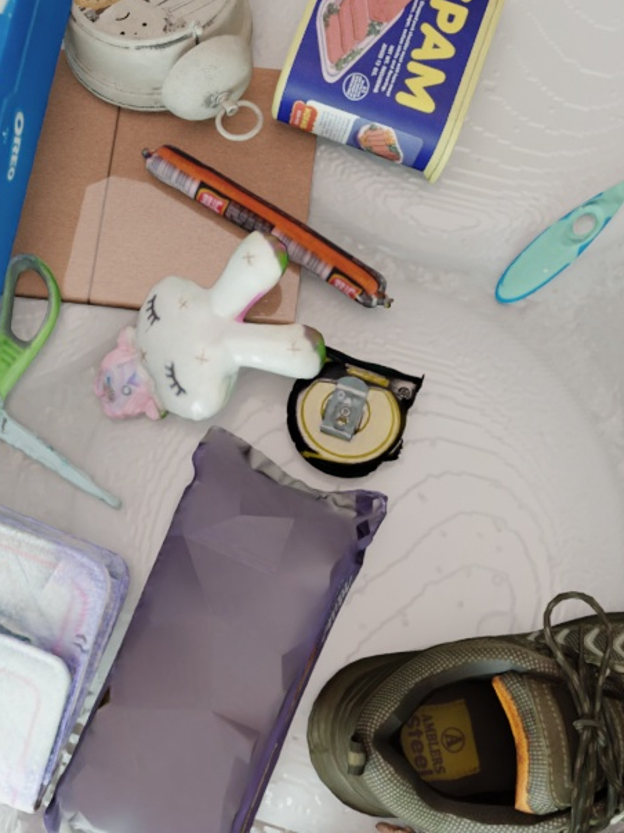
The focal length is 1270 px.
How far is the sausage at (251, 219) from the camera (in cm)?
65.0
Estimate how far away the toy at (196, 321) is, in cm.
62.7
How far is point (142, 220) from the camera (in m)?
0.674
